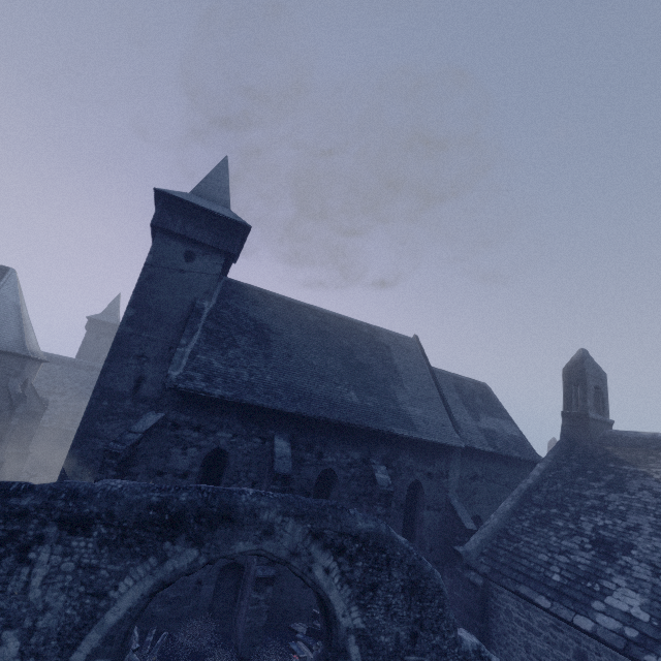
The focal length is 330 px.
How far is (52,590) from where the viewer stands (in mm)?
6410

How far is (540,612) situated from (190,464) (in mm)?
12100

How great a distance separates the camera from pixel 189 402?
11609 mm

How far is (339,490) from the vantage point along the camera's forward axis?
517 inches

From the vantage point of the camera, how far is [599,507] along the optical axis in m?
12.1

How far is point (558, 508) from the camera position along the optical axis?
42.6 ft

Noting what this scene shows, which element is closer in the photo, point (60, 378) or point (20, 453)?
point (20, 453)

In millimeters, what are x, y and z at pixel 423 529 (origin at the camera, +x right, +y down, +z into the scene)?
(4046, 8605, 14305)

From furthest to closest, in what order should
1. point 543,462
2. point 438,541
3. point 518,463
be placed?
point 518,463 → point 543,462 → point 438,541

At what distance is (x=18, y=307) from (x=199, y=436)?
1580 cm

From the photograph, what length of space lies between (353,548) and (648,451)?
1317cm

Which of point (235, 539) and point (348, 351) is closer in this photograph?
point (235, 539)

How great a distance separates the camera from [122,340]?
1329 cm

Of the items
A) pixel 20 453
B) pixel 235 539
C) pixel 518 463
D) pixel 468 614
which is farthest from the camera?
pixel 20 453

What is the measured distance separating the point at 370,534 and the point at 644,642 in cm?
721

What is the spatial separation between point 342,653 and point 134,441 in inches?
309

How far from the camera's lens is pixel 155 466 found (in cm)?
1080

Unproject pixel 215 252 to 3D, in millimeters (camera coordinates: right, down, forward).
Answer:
(-5461, -3698, 15672)

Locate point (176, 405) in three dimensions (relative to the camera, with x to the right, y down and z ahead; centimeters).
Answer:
(-533, 259, 1141)

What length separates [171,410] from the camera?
446 inches

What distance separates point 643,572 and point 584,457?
5.76 meters

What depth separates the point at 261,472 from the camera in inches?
476

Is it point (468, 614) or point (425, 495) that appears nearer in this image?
point (468, 614)
